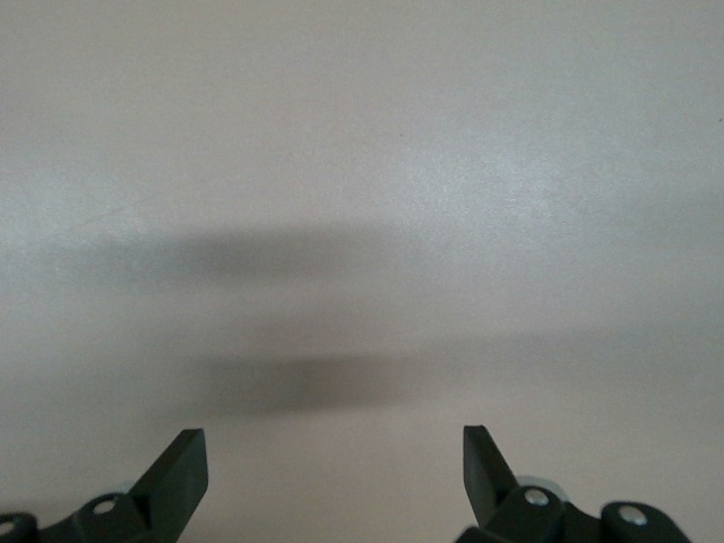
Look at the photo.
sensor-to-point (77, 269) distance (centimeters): 26.6
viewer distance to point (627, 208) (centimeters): 25.7
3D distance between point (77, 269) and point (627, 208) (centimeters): 33.4
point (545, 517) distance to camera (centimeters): 9.7
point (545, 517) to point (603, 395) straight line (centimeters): 20.6
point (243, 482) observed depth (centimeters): 28.1
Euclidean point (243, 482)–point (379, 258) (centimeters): 16.9
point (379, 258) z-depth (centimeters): 26.3
